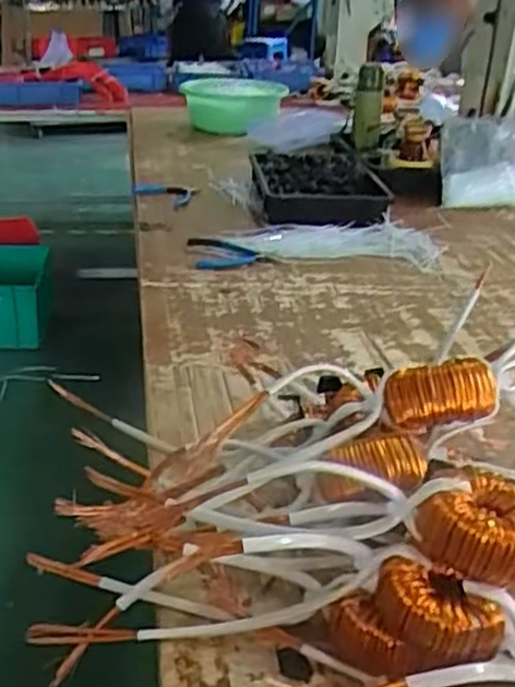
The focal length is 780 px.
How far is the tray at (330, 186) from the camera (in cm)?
163.5
